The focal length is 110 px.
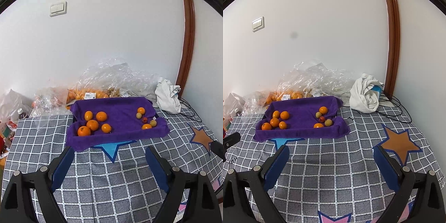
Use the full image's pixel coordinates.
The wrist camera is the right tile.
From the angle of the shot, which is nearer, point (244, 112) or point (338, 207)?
point (338, 207)

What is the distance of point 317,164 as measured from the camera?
0.27 m

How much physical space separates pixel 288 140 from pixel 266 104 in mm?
336

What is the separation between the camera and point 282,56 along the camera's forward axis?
51.0 cm

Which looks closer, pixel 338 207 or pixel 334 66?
pixel 338 207

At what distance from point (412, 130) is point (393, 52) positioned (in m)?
0.47

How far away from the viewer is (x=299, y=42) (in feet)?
1.58

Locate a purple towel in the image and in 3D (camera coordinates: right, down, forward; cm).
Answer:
(303,106), at (-14.8, -2.5, 49.7)

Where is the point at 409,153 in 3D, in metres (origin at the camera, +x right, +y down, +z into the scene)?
(0.252, 0.137, 0.266)

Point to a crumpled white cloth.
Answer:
[365,96]

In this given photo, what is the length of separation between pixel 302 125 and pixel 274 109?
0.21 m

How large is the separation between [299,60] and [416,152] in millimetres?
716

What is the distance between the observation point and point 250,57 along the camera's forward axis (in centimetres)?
45.9

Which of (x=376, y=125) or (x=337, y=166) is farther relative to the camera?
(x=376, y=125)

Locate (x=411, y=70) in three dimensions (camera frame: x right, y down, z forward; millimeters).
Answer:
(408, -220, 418)

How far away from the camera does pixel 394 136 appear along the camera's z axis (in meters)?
0.34

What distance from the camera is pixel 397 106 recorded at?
1.707ft

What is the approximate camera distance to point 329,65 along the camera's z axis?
580mm

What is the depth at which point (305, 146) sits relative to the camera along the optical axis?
12.78 inches
